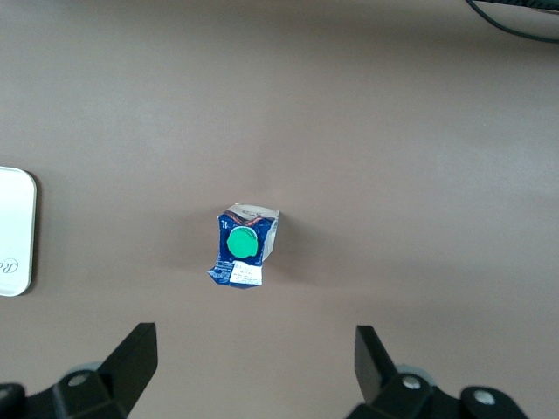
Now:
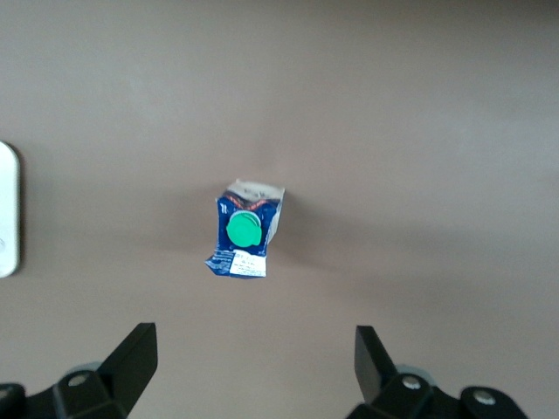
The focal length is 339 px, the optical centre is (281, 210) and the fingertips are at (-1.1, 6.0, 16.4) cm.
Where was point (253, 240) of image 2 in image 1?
[250, 251]
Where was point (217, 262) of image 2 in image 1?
[219, 272]
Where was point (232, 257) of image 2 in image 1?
[232, 268]
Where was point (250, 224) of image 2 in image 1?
[247, 237]
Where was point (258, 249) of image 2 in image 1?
[254, 259]
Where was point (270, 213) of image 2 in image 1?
[265, 228]
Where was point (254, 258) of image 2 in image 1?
[251, 268]
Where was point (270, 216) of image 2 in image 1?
[265, 230]
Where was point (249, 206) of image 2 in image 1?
[247, 223]
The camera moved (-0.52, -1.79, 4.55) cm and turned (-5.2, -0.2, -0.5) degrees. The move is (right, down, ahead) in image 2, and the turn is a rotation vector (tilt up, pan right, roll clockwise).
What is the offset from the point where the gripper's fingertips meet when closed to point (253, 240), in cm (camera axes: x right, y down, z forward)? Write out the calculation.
Same point in image 1: (250, 251)
Lens distortion: small
With the camera's turn undone = (250, 251) rotated by (5.2, 0.2, 0.5) degrees = (251, 220)
Disparity in y = 220 − 240 = -20 px
Pixels from centre = 220 − 210 = 10 px
Depth = (focal length × move down − pixels from centre × move ahead) ÷ disparity = (339 × (-1.79) − 10 × 4.55) ÷ (-20) = (-606.81 − 45.5) ÷ (-20) = -652.31 ÷ (-20) = 32.6 cm
Right of the camera = (x − centre x) × depth ÷ focal length = (253 − 281) × 32.6 ÷ 339 = -2.7 cm
Down from the camera = (y − centre y) × depth ÷ focal length = (240 − 210) × 32.6 ÷ 339 = 2.9 cm
From the fingertips = (right, down, depth) − fingertips = (-2.7, 2.9, 32.6) − (-1.1, 6.0, 16.4) = (-1.6, -3.1, 16.2) cm
Between the fingers? no
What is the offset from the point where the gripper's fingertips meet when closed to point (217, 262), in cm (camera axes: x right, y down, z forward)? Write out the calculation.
Same point in image 1: (219, 272)
Lens distortion: small
With the camera's turn undone = (219, 272) rotated by (5.2, 0.2, 0.5) degrees = (221, 240)
Disparity in y = 240 − 262 = -22 px
Pixels from centre = 240 − 210 = 30 px
Depth = (focal length × move down − pixels from centre × move ahead) ÷ disparity = (339 × (-1.79) − 30 × 4.55) ÷ (-22) = (-606.81 − 136.5) ÷ (-22) = -743.31 ÷ (-22) = 33.8 cm
Right of the camera = (x − centre x) × depth ÷ focal length = (217 − 281) × 33.8 ÷ 339 = -6.4 cm
Down from the camera = (y − centre y) × depth ÷ focal length = (262 − 210) × 33.8 ÷ 339 = 5.2 cm
From the fingertips = (right, down, depth) − fingertips = (-6.4, 5.2, 33.8) − (-1.1, 6.0, 16.4) = (-5.3, -0.8, 17.4) cm
Between the fingers? no
